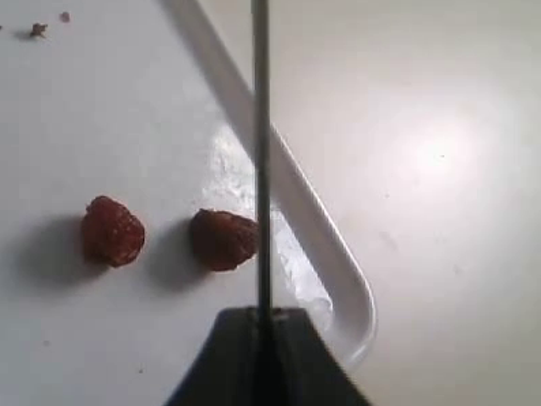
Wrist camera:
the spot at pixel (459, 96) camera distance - 479 millimetres
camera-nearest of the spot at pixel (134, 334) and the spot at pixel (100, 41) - The spot at pixel (134, 334)
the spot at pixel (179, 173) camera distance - 299 millimetres
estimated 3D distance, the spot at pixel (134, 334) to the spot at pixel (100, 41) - 133 millimetres
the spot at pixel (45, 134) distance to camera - 266 millimetres
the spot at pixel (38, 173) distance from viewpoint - 258 millimetres
